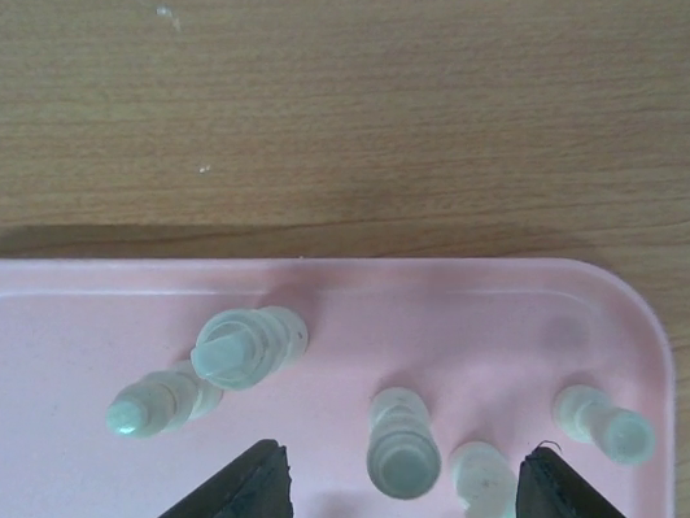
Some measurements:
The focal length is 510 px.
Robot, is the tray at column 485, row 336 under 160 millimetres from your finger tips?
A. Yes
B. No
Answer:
A.
